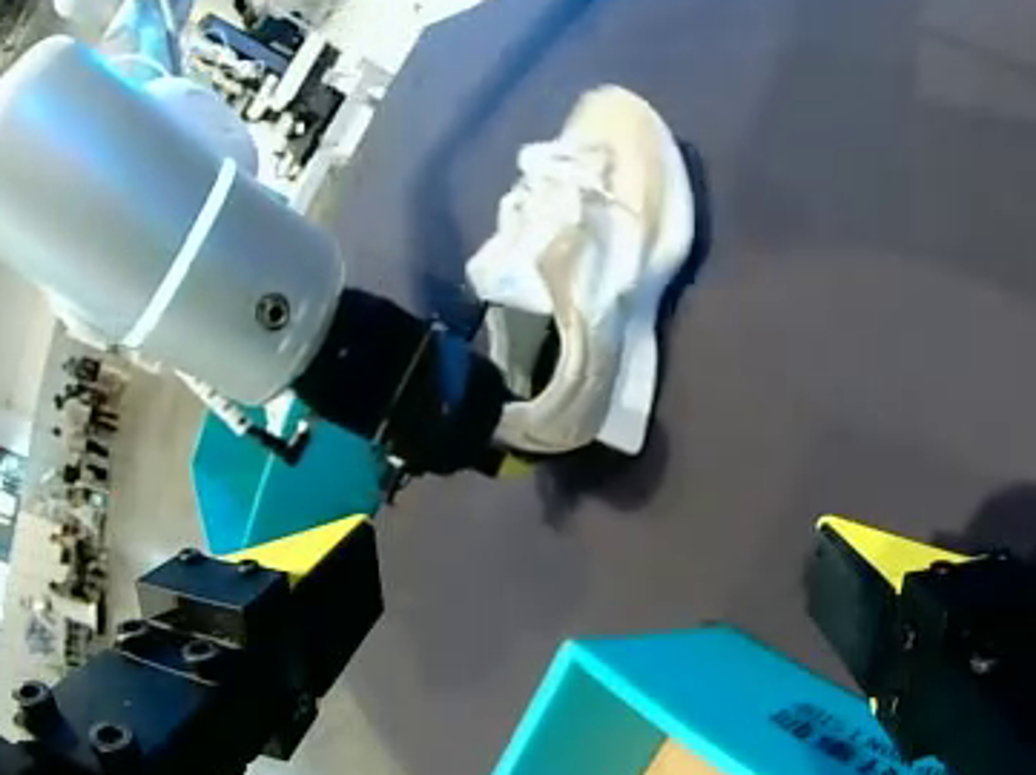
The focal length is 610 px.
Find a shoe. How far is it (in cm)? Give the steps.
Location: (586, 248)
Opposite edges: (481, 248), (665, 292)
Size in the image = sqrt((665 - 481)**2 + (292 - 248)**2) = 189 px
Physical size ~ 13.2 cm
Depth = focal length * physical size / size in the image = 610 * 13.2 / 189 = 42.6 cm
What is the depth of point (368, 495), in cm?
60.8
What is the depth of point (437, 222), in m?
0.77
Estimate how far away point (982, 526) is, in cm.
25.6
